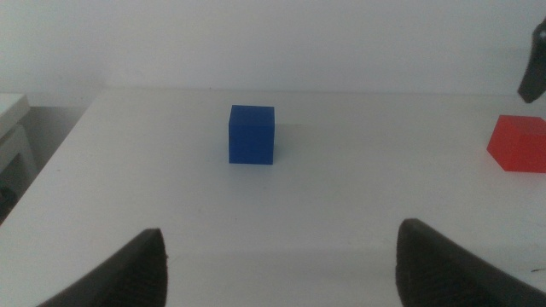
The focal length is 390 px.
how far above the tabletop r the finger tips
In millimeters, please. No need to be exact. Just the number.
151
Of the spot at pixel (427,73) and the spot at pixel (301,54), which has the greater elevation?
spot at pixel (301,54)
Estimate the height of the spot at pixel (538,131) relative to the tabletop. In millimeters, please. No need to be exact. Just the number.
51
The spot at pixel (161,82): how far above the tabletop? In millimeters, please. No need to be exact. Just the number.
16
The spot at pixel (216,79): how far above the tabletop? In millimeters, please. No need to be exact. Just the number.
22
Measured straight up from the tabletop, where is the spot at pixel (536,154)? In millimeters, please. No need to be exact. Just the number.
26
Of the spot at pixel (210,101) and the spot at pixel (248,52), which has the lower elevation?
spot at pixel (210,101)
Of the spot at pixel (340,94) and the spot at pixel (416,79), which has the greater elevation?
spot at pixel (416,79)
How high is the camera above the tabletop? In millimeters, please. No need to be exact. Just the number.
239
